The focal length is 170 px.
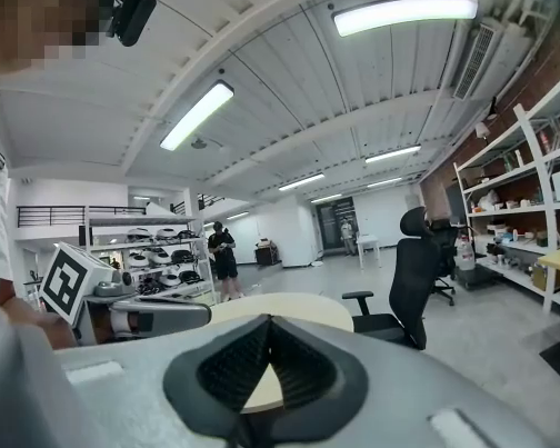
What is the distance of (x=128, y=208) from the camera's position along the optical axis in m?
5.645

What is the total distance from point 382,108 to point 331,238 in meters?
4.167

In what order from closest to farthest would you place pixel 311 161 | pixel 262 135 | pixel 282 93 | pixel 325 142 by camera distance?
pixel 282 93, pixel 262 135, pixel 325 142, pixel 311 161

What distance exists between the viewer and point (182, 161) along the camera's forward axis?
8.542ft

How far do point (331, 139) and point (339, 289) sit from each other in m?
2.783

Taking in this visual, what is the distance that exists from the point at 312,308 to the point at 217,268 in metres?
2.742

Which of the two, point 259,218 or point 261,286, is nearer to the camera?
point 261,286

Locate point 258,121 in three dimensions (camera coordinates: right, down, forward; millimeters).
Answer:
(-287, -1416, 2122)

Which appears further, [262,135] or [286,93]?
[262,135]

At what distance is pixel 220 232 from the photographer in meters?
3.113

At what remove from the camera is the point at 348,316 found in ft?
2.178

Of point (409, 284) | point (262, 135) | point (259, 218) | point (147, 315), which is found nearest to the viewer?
point (147, 315)

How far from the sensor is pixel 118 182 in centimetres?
206.4

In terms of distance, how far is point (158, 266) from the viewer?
2.094 meters

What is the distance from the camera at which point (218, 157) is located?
2.790m

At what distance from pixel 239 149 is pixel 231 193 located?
1710 millimetres

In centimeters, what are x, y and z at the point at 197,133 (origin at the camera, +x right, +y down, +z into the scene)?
(-113.6, -126.9, 204.2)

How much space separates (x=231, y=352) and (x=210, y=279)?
3.099m

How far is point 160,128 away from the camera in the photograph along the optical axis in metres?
1.692

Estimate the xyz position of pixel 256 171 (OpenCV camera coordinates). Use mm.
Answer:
(-523, -1165, 3628)

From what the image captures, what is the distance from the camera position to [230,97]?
122.6 centimetres

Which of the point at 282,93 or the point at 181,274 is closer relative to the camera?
the point at 282,93

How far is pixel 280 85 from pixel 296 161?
2021mm
